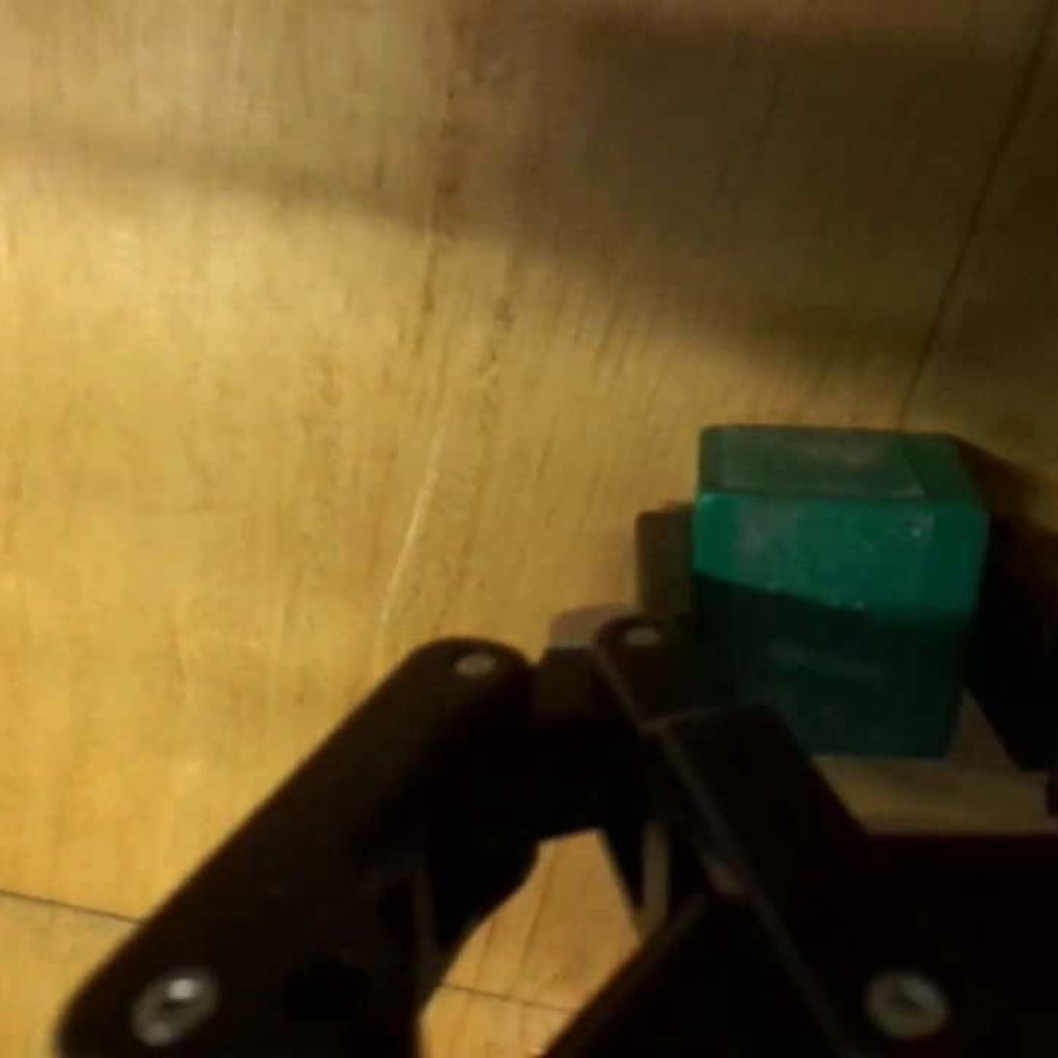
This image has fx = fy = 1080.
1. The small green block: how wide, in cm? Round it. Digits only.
4
